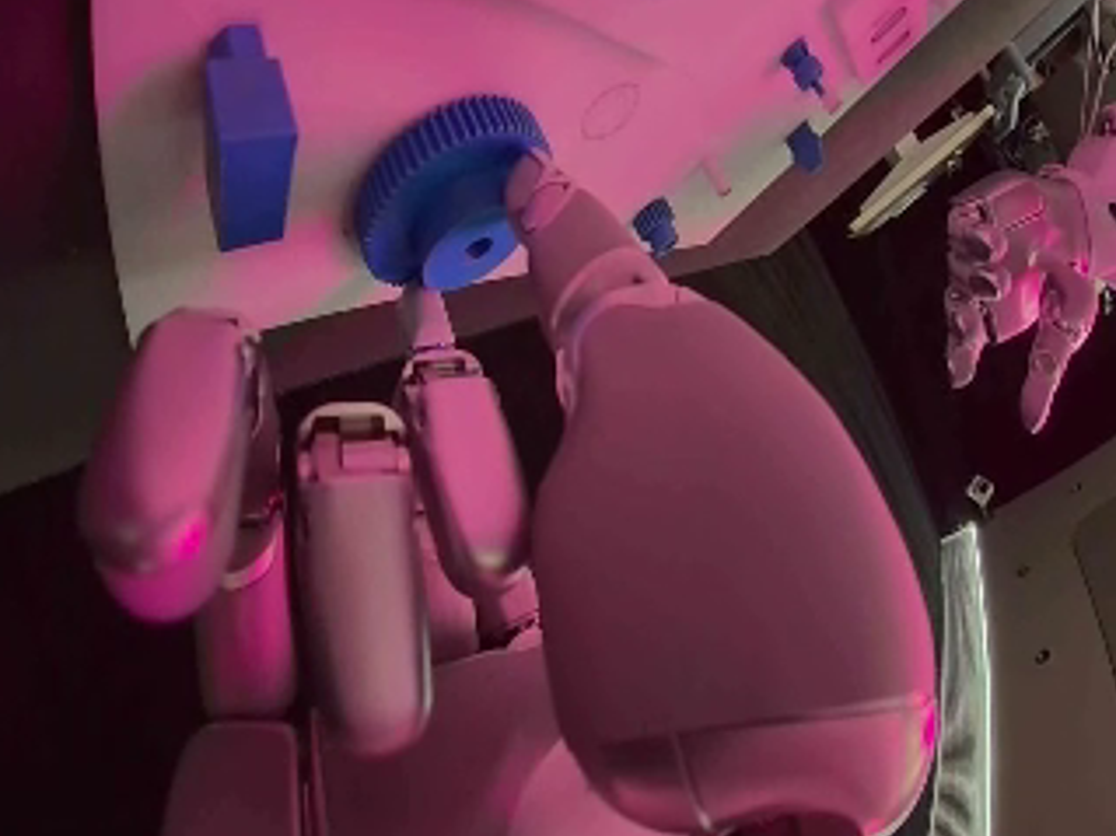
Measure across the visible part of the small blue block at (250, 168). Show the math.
Actual size ≈ 3.1 cm
Endpoints: (250, 26), (250, 246)
Apparent size = 246 - 26 = 220 px
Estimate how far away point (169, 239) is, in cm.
8.8
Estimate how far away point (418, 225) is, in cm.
11.6
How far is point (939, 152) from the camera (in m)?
1.078
